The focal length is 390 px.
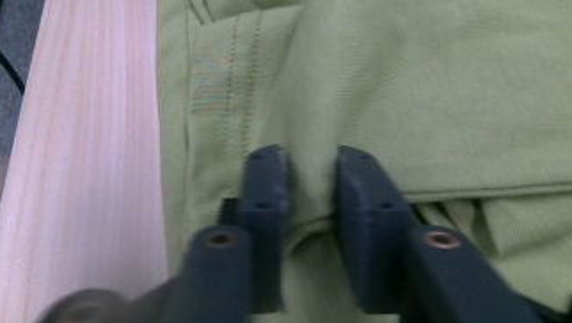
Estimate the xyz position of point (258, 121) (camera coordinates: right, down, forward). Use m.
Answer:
(-0.009, -0.012, 0.120)

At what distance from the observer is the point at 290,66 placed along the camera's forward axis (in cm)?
10.9

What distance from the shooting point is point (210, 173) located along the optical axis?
4.79 inches

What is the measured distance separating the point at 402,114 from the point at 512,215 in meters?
0.039

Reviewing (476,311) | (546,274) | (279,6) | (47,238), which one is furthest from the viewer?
(279,6)

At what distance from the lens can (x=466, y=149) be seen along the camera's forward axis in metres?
0.108

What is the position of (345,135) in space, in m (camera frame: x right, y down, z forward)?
(0.015, -0.007, 0.098)

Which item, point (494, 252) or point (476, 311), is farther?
point (494, 252)

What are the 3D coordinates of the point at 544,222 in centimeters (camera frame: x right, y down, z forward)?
(6.6, 1.6, 10.0)

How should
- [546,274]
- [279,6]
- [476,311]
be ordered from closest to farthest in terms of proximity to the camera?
1. [476,311]
2. [546,274]
3. [279,6]

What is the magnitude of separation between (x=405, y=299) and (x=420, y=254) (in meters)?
0.013

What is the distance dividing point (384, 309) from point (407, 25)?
0.253ft

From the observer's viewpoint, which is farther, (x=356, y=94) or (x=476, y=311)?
(x=356, y=94)

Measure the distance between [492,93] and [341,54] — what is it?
0.160ft

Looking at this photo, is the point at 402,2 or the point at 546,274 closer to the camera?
the point at 546,274

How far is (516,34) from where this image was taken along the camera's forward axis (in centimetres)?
11.8

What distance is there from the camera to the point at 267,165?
9.0cm

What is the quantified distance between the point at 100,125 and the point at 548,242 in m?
0.137

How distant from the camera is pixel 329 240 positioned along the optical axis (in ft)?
0.308

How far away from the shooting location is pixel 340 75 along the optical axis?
97 millimetres

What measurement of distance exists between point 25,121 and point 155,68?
0.050 metres

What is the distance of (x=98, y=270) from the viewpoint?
4.39 inches

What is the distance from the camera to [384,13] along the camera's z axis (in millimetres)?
104
